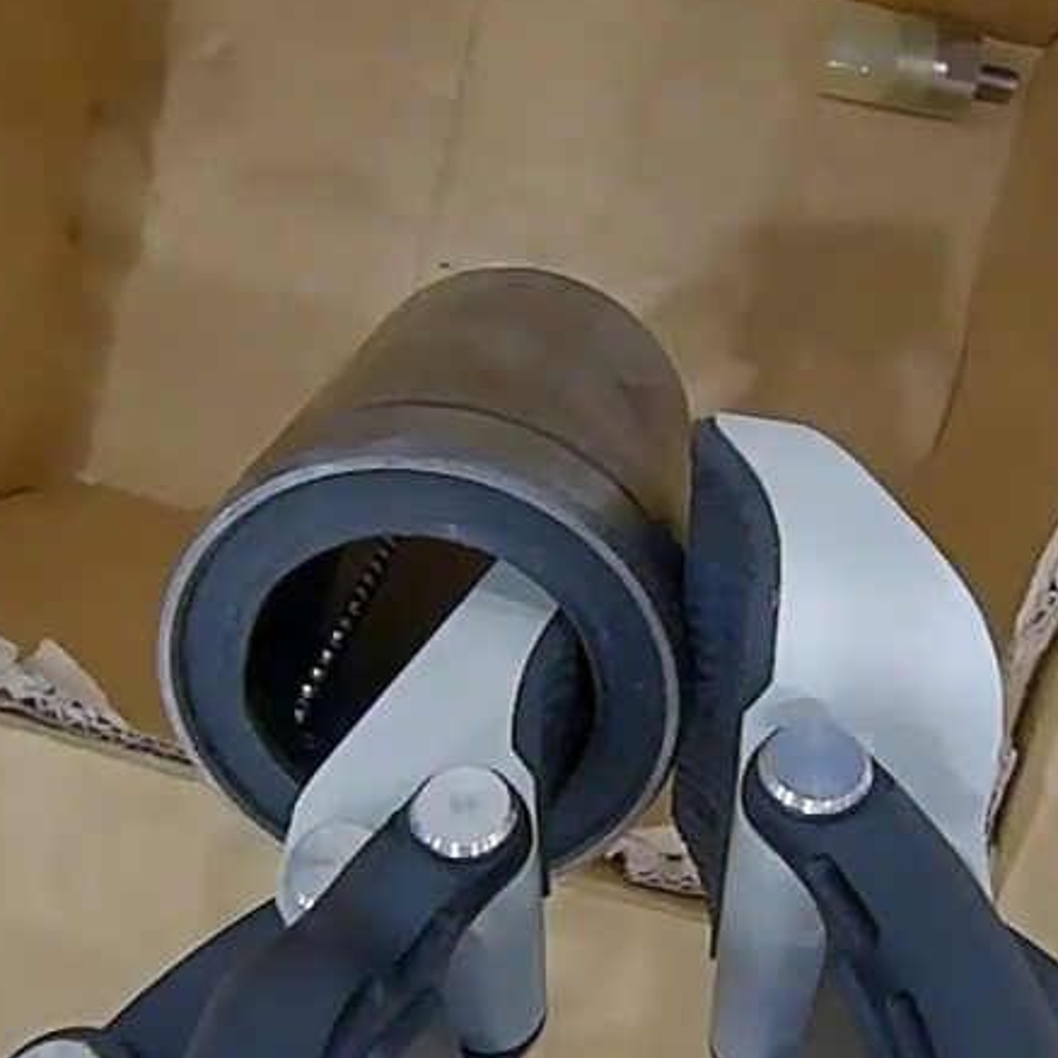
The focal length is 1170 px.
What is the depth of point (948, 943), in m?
0.076
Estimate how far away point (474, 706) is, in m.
0.100
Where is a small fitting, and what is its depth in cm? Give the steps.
Location: (911, 64)
Endpoints: (827, 47), (1018, 87)
Size in the image = sqrt((1018 - 827)^2 + (87 - 47)^2) = 195 px
Physical size: about 6.0 cm
Depth = focal length * physical size / size in the image = 1170 * 6.0 / 195 = 36.0 cm
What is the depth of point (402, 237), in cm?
38.2
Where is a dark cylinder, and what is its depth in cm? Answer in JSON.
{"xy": [474, 438], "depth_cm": 11.0}
